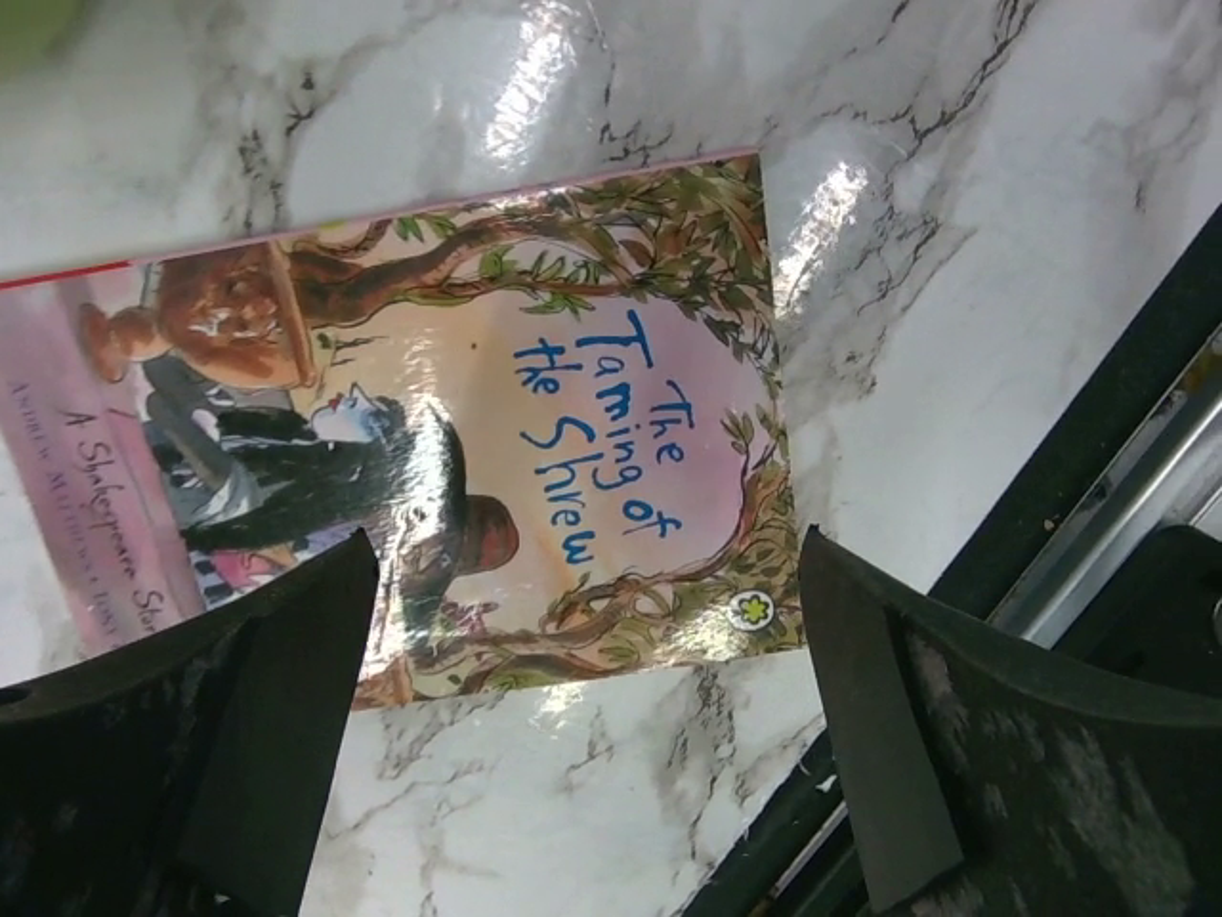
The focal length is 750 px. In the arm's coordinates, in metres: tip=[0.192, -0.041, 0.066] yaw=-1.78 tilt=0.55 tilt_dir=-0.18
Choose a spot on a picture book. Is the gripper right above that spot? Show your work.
Picture book: at (478, 409)
Where the gripper would land: (595, 480)
Gap right in the image ~ -0.030 m
Gap up in the image ~ 0.019 m
Image right, in the arm's axes = (cos(yaw), sin(yaw)) = (cos(-1.78), sin(-1.78)) = (-0.208, -0.978)
Image up, in the arm's axes = (-sin(yaw), cos(yaw)) = (0.978, -0.208)
Move = gap right * image right + gap up * image up = -0.030 * (-0.208, -0.978) + 0.019 * (0.978, -0.208) = (0.025, 0.025) m
Goal = tip + move = (0.192, -0.041) + (0.025, 0.025) = (0.217, -0.016) m
Distance to move = sqrt(0.025**2 + 0.025**2) = 0.035 m
Lined up (within 0.02 m)? 0.035 >= 0.02, so no
